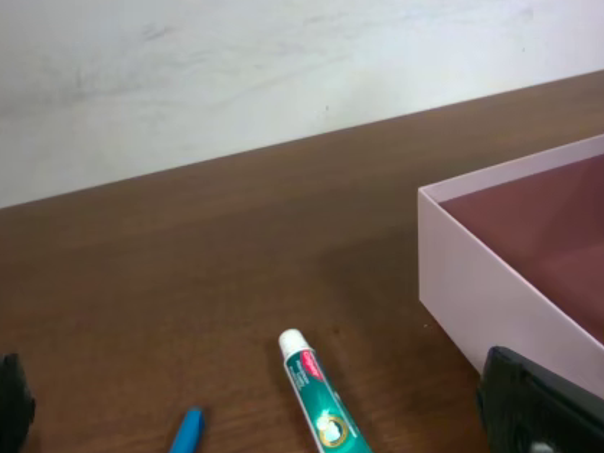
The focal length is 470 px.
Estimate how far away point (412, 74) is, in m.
0.593
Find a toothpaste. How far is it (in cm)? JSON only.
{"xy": [329, 408], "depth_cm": 25.2}
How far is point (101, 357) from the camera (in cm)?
34.6
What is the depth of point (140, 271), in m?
0.430
